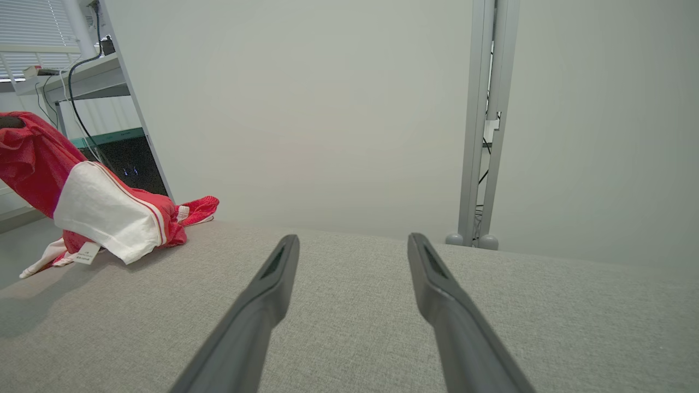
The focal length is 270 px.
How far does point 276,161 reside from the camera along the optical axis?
730 mm

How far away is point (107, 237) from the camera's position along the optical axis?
1.142ft

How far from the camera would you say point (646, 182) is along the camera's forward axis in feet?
1.46

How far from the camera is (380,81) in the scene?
1.798ft

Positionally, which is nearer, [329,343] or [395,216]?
[329,343]

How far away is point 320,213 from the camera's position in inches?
29.46

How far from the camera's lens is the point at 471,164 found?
552mm

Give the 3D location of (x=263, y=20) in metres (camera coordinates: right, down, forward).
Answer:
(-0.191, -0.439, 0.585)

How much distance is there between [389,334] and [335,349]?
0.143 feet

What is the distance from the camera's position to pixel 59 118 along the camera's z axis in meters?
1.31

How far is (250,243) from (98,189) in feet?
0.66

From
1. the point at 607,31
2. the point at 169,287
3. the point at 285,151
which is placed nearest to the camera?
the point at 169,287

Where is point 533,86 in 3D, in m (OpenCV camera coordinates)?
(0.323, -0.232, 0.461)

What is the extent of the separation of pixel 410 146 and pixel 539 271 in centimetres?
37.4

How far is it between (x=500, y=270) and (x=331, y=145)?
477 millimetres

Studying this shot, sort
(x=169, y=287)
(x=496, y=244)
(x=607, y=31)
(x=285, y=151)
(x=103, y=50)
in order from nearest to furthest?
(x=169, y=287), (x=607, y=31), (x=496, y=244), (x=285, y=151), (x=103, y=50)

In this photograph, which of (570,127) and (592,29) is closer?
(592,29)

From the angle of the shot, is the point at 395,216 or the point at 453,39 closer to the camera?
the point at 453,39

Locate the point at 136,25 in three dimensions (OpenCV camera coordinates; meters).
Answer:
(-0.598, -0.544, 0.722)

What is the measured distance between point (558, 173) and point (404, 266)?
0.41m

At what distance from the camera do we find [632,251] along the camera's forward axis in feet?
1.63

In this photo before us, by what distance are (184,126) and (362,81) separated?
58.0 centimetres

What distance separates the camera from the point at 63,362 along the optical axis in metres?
0.21
